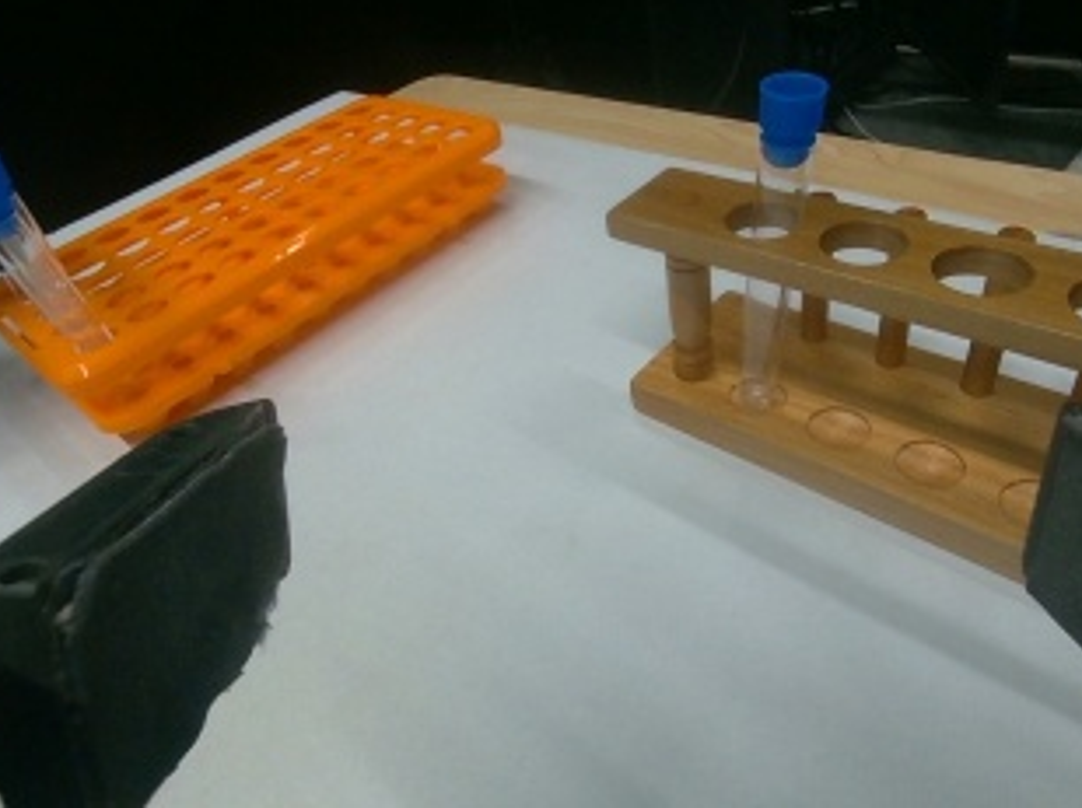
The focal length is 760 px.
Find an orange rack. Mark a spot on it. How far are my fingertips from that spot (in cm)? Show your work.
Where the fingertips would meet: at (636, 431), depth ≈ 11.2 cm
Orange rack: at (208, 274), depth ≈ 33.1 cm
Ahead = object depth - fingertip depth = 33.1 - 11.2 = 21.9 cm
Right of the fingertips ≈ -16.9 cm
Down from the fingertips ≈ -5.6 cm
Distance = √(ahead² + right² + down²) = √(21.9² + (-16.9)² + (-5.6)²) = 28.2 cm
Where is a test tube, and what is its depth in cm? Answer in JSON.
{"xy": [793, 92], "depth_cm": 19.1}
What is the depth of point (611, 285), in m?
0.358
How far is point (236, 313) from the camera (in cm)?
34.6
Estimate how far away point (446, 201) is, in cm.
40.6
